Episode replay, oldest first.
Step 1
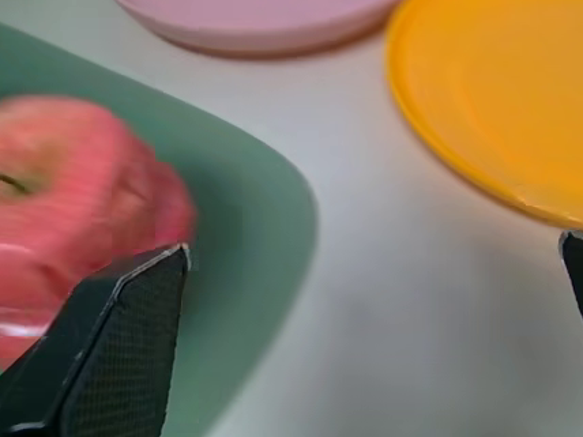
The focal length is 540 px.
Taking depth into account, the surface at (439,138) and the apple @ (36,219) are 15 cm apart.
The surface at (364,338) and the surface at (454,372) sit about 3 cm from each other.
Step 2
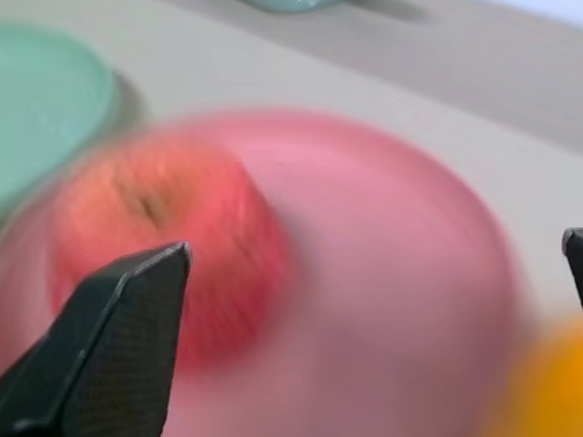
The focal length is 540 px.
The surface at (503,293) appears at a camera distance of 20 cm.
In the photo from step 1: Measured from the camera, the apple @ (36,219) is 13 cm away.
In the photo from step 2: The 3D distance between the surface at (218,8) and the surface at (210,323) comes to 32 cm.
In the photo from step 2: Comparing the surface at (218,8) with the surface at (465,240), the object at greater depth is the surface at (218,8).
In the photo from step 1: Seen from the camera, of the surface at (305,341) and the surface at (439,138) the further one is the surface at (439,138).
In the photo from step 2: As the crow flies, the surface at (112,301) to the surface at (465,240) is 18 cm.
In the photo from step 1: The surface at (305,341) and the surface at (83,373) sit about 12 cm from each other.
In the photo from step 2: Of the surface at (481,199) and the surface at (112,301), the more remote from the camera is the surface at (481,199).
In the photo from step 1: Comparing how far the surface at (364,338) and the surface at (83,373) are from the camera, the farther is the surface at (364,338).
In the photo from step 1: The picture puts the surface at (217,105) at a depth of 26 cm.
